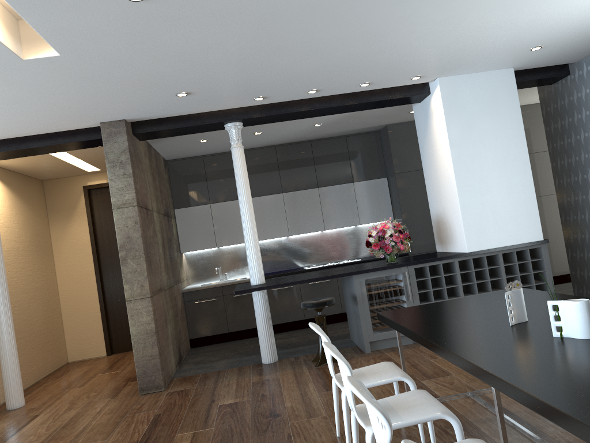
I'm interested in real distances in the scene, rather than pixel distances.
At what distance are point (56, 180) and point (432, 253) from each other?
239 inches

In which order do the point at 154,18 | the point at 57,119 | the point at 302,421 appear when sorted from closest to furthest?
1. the point at 154,18
2. the point at 302,421
3. the point at 57,119

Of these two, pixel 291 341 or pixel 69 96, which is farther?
pixel 291 341

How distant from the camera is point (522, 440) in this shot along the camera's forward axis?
3050mm

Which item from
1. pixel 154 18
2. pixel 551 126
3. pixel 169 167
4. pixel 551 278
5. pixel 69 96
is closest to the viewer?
pixel 154 18

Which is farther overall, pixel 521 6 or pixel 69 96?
pixel 69 96

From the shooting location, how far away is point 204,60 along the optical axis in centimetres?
429

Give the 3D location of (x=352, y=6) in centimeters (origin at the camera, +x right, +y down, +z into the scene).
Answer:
(42, -156, 370)

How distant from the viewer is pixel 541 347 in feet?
7.66

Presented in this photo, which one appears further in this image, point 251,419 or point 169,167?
point 169,167

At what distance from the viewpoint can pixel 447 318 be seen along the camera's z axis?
3.33m

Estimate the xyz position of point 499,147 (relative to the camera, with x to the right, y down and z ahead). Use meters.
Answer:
(2.40, -0.87, 5.98)

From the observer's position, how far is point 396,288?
585 centimetres

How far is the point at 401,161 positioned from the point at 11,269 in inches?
232

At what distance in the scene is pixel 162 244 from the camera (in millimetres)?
6789

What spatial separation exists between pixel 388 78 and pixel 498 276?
8.70ft

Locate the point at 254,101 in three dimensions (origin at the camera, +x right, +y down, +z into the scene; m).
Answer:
(-0.46, -1.35, 5.75)

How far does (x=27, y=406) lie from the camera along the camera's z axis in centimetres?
578

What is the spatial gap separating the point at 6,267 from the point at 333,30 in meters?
5.30

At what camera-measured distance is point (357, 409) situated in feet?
9.05

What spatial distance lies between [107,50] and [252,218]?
2.79 meters

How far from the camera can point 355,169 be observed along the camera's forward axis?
8.56 meters

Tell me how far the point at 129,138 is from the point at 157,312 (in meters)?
1.98
